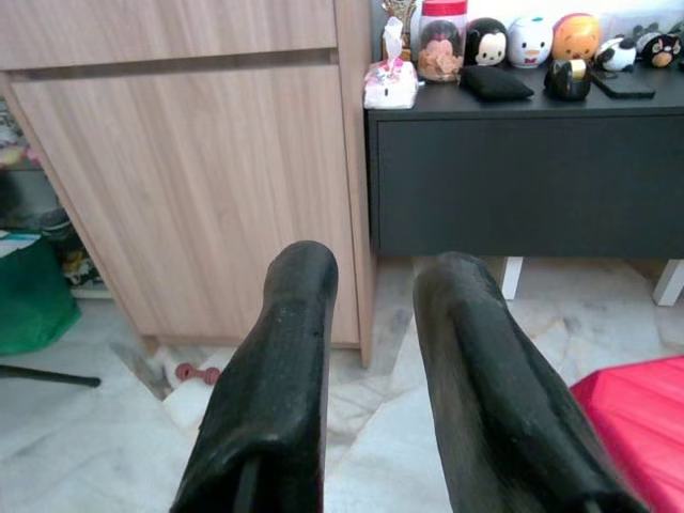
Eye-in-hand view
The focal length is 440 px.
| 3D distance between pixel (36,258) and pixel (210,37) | 83.4 cm |
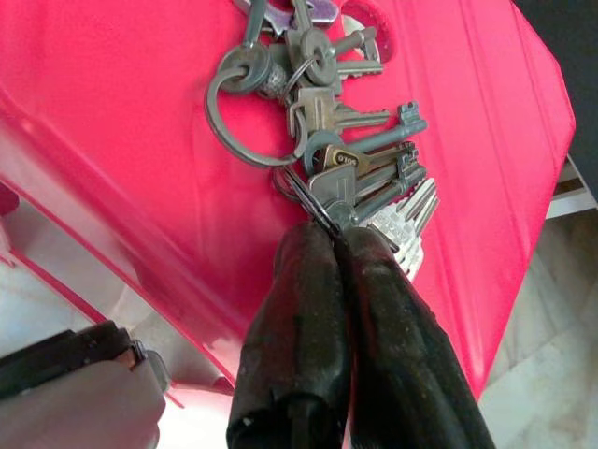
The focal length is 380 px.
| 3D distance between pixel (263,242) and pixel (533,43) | 20.7 cm |
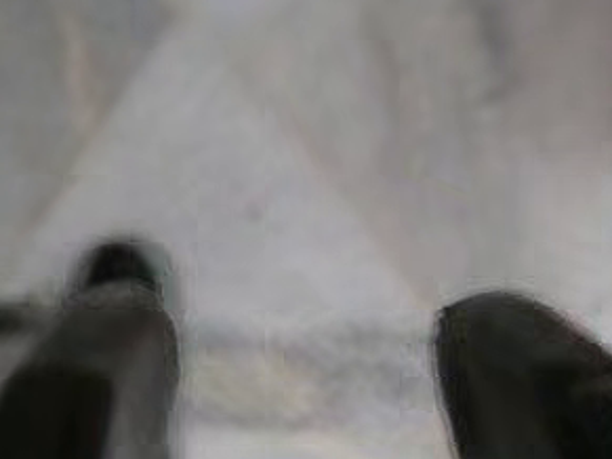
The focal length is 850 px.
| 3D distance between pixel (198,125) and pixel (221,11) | 8.3 cm |
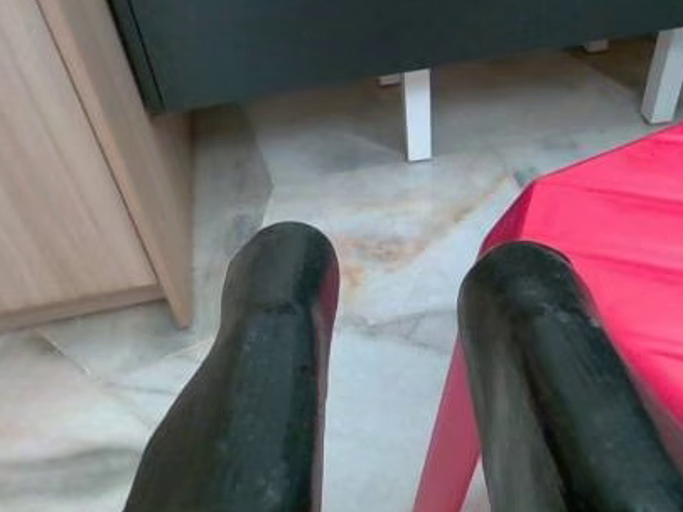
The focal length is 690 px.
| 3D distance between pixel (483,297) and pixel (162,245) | 72.4 cm |
